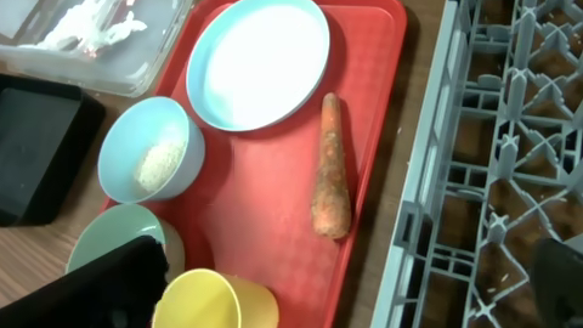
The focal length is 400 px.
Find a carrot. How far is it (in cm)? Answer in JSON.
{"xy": [332, 214], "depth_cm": 33.7}
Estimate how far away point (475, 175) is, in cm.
34.0
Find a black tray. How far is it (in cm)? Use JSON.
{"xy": [32, 119], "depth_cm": 56.7}
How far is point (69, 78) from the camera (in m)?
0.55
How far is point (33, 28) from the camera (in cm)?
64.2
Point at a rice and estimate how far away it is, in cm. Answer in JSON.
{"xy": [157, 168], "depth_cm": 45.2}
